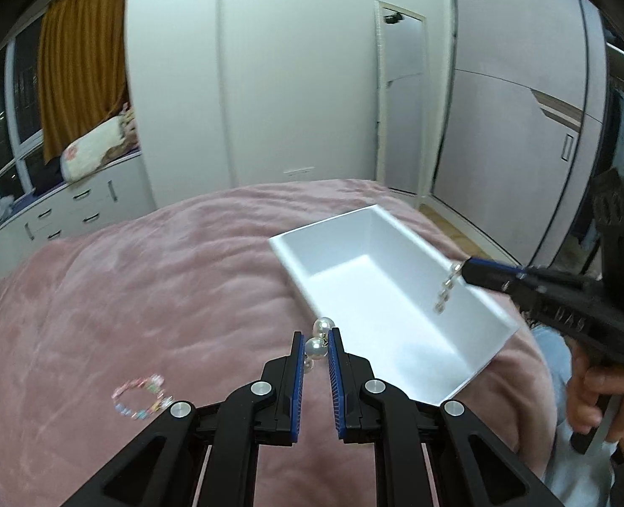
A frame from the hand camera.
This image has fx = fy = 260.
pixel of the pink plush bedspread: x=162, y=286
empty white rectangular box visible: true
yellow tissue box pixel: not visible
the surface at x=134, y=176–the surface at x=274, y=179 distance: 31.9 inches
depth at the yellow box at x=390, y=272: no yellow box visible
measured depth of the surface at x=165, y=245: 19.1 inches
